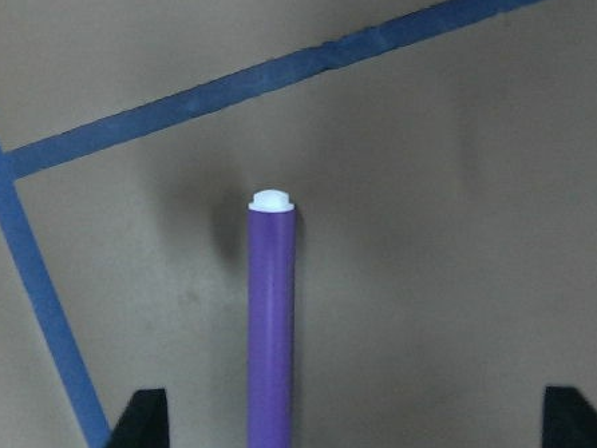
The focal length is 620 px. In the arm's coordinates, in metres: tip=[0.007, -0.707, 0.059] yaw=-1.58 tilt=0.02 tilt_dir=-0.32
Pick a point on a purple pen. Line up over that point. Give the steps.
Purple pen: pixel (272, 211)
Going straight down, the gripper lands at: (343, 319)
Error right in the picture ≈ -0.024 m
Error up in the picture ≈ 0.041 m
Picture right, in the arm's axes = (cos(yaw), sin(yaw)) = (cos(-1.58), sin(-1.58)) = (-0.009, -1.000)
Picture up, in the arm's axes = (-sin(yaw), cos(yaw)) = (1.000, -0.009)
Move = error right × picture right + error up × picture up = -0.024 × (-0.009, -1.000) + 0.041 × (1.000, -0.009) = (0.041, 0.024) m
Goal = tip + move = (0.007, -0.707) + (0.041, 0.024) = (0.048, -0.683) m
Length of the move = √(0.041² + 0.024²) = 0.048 m
Lined up to begin with (within 0.02 m)? 0.048 ≥ 0.02, so no
